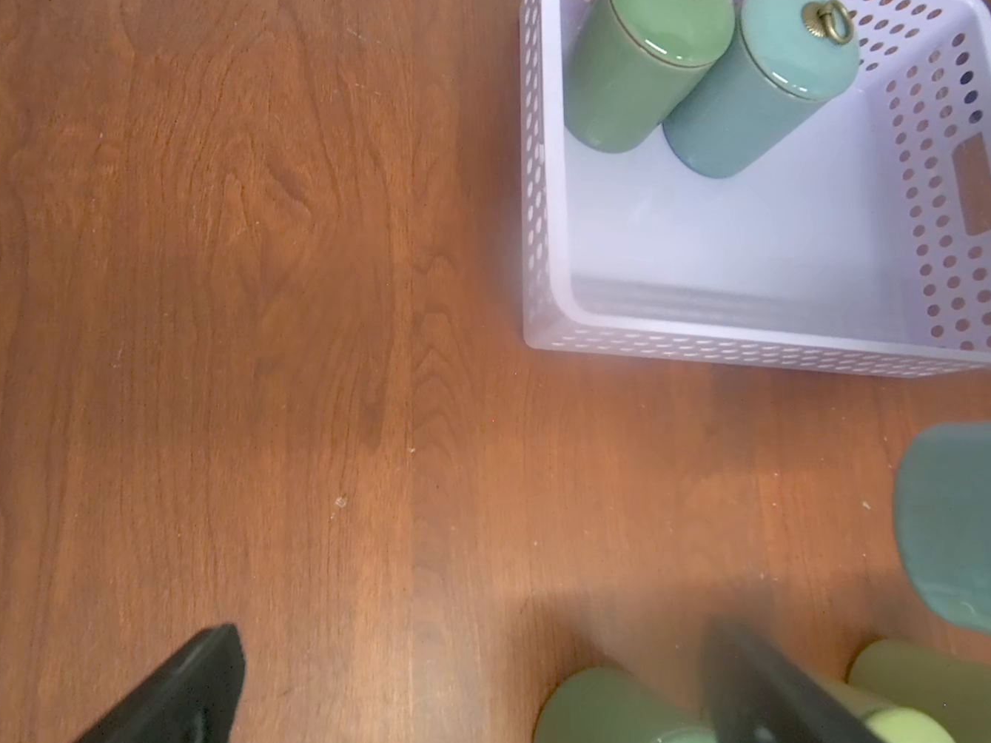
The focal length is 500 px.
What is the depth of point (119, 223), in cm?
26.4
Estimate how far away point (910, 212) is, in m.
0.390
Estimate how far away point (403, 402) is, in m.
0.281
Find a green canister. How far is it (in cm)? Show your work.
Position in the image: (656, 32)
Endpoints: (586, 17), (704, 74)
Apparent span = √((704 - 586)² + (74 - 17)²) = 131 px
Physical span ≈ 7.4 cm
Distance = focal length × physical span / apparent span = 500 × 7.4 / 131 = 28.2 cm
